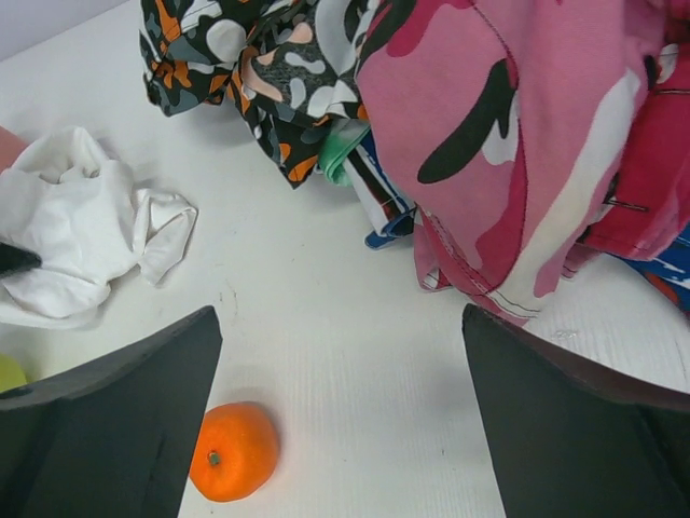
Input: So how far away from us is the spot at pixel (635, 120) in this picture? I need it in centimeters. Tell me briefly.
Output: From where the picture was taken, the spot at pixel (635, 120) is about 25 centimeters away.
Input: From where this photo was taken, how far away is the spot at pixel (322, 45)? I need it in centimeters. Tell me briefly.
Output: The spot at pixel (322, 45) appears at a camera distance of 26 centimeters.
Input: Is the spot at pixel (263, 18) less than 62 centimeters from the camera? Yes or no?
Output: yes
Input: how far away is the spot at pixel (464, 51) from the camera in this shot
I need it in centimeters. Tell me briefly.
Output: The spot at pixel (464, 51) appears at a camera distance of 19 centimeters.
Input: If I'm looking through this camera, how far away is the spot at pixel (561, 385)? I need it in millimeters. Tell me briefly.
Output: In this image, the depth of the spot at pixel (561, 385) is roughly 83 millimeters.
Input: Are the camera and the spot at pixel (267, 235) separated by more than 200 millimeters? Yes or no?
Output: yes
